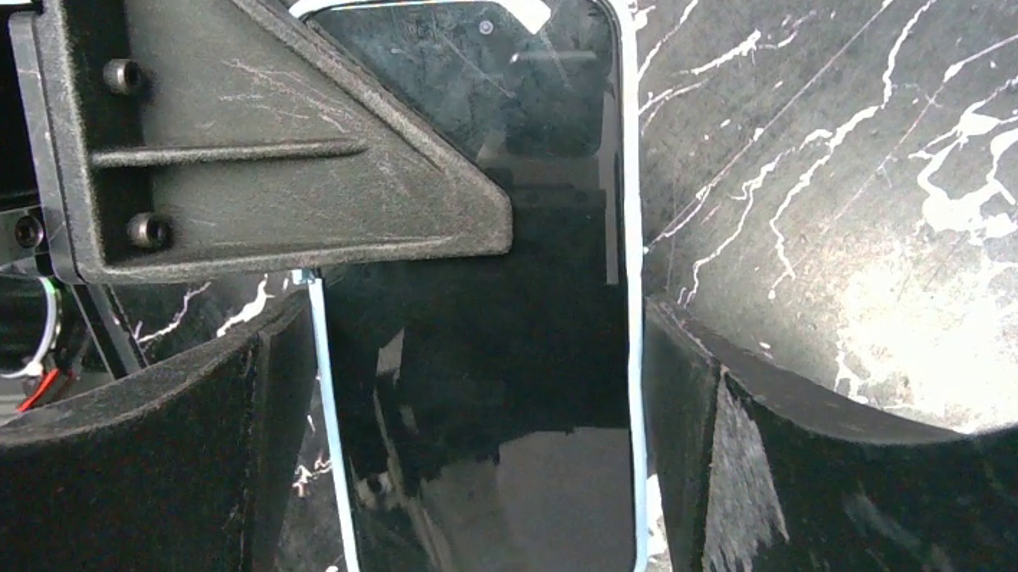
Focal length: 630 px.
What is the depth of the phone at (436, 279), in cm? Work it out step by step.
True size ≈ 7.3 cm
Edges: (310, 288), (640, 266)
Size in pixels = sqrt((640 - 310)^2 + (288 - 266)^2) = 331 px
Distance = focal length * true size / size in pixels = 630 * 7.3 / 331 = 13.9 cm
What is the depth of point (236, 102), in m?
0.12
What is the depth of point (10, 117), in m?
0.11
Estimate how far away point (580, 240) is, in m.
0.13
